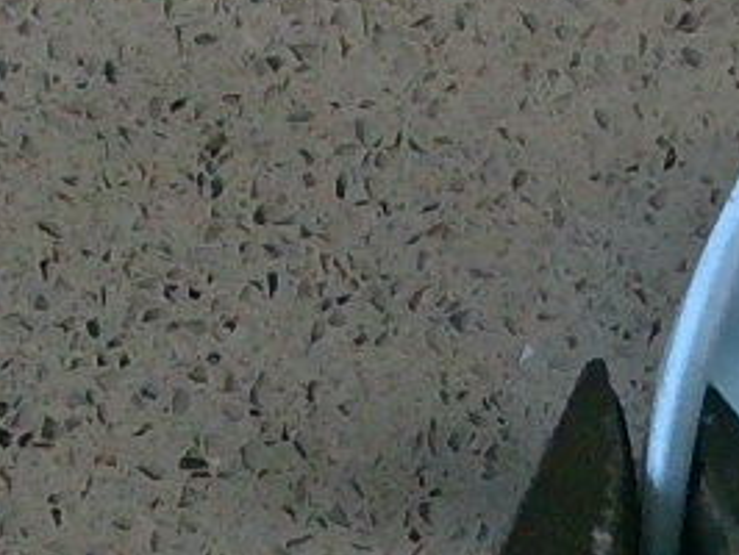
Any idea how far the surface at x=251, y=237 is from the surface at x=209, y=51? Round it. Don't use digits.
one inch
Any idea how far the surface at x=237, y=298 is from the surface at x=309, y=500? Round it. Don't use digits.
one inch
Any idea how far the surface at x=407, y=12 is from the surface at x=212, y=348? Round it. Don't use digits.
two inches
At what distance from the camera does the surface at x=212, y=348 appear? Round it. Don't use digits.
six inches
